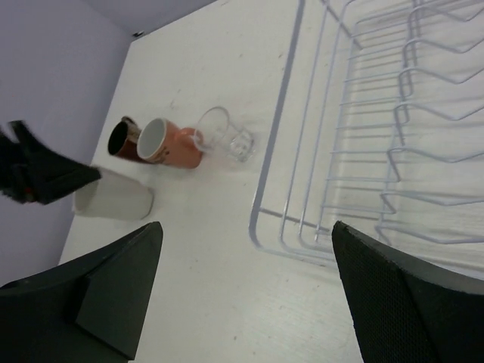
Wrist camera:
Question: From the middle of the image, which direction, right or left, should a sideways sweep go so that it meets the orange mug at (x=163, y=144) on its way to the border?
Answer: left

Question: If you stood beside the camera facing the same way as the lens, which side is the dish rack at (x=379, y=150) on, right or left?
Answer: right

